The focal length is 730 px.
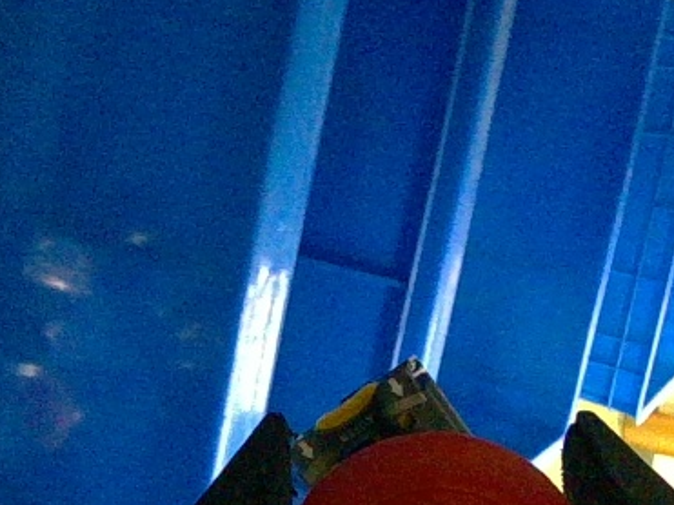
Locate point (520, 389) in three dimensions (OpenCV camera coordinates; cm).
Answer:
(15.2, 11.4, 59.5)

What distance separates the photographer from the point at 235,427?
20.2 cm

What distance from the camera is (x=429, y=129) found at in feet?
0.938

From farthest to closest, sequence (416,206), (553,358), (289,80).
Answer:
(553,358)
(416,206)
(289,80)

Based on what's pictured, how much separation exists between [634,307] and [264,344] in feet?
1.957

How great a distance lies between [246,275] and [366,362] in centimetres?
11.9

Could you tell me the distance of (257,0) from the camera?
0.198 m

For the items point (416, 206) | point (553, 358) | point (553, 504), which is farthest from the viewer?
point (553, 358)

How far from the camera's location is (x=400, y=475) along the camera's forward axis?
0.079m

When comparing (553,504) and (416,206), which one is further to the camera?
(416,206)

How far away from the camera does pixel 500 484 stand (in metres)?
0.078

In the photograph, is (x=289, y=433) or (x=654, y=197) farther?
(x=654, y=197)

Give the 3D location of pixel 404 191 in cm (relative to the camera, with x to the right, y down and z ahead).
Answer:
(2.7, -2.4, 29.2)

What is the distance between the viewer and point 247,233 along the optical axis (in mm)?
196

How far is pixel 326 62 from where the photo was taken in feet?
0.650

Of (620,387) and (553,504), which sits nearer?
(553,504)

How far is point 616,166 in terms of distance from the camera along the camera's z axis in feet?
1.831

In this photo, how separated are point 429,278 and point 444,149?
0.165 feet

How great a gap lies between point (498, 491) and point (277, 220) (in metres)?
0.129

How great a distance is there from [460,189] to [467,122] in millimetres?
26

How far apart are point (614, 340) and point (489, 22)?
52.7 centimetres

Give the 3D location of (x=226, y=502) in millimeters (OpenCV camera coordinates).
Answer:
(-12, 27, 78)

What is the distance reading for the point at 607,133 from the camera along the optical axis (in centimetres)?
56.1
